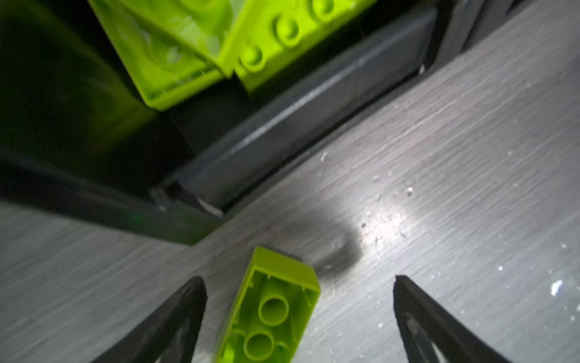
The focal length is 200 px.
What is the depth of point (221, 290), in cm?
10.2
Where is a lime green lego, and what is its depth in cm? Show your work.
Pixel: (278, 292)
Opposite edges: (233, 302), (303, 330)
Apparent size = sqrt((303 - 233)**2 + (330 - 302)**2) = 75 px
Actual size ~ 3.2 cm
Distance = focal length * actual size / apparent size = 200 * 3.2 / 75 = 8.5 cm
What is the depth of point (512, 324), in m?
0.133
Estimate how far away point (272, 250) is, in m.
0.104
